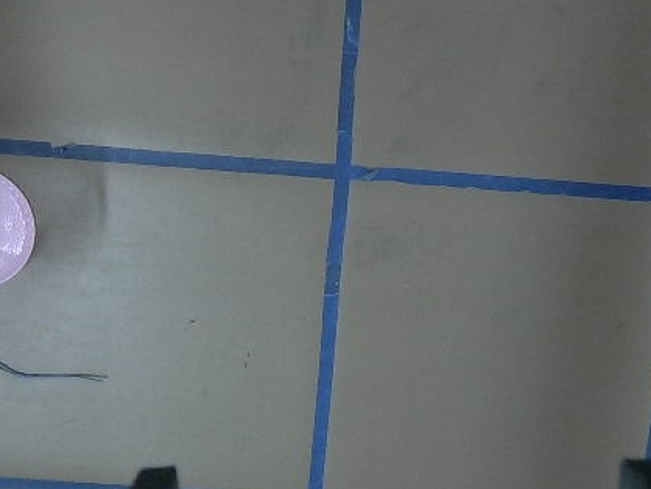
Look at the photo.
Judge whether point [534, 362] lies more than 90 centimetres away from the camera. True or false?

false

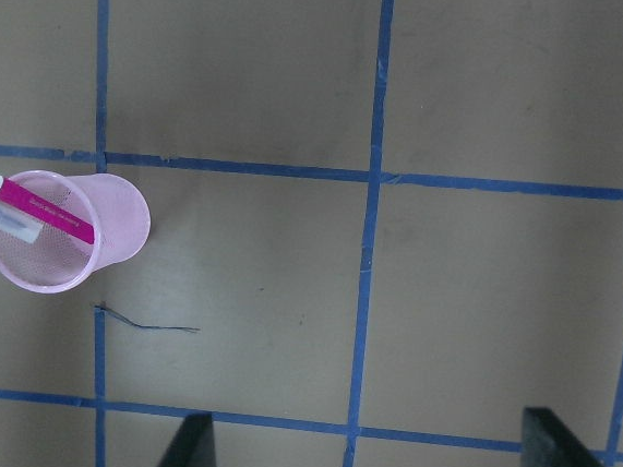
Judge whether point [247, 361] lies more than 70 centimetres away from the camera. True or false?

false

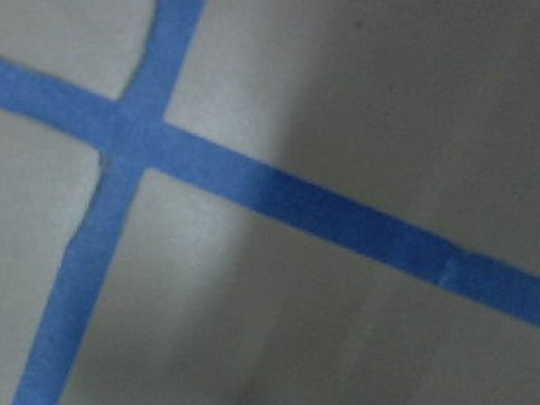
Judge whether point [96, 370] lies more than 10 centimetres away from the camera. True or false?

true

